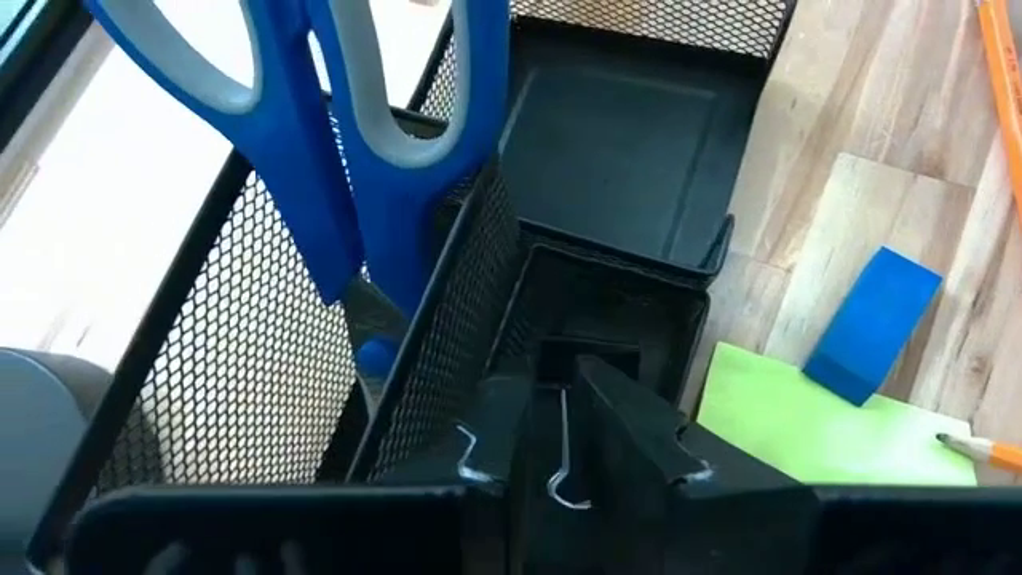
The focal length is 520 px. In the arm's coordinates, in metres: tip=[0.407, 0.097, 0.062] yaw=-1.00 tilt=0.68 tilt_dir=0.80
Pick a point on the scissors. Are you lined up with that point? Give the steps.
Scissors: at (356, 222)
Going straight down, the gripper lands at: (584, 411)
Gap right in the image ≈ -0.039 m
Gap up in the image ≈ 0.031 m
Image right, in the arm's axes = (cos(yaw), sin(yaw)) = (cos(-1.00), sin(-1.00)) = (0.540, -0.841)
Image up, in the arm's axes = (-sin(yaw), cos(yaw)) = (0.841, 0.540)
Move = gap right * image right + gap up * image up = -0.039 * (0.540, -0.841) + 0.031 * (0.841, 0.540) = (0.005, 0.050) m
New position = tip + move = (0.407, 0.097) + (0.005, 0.050) = (0.412, 0.147) m
Length of the move = sqrt(0.005^2 + 0.050^2) = 0.050 m
Lined up (within 0.02 m)? 0.050 >= 0.02, so no
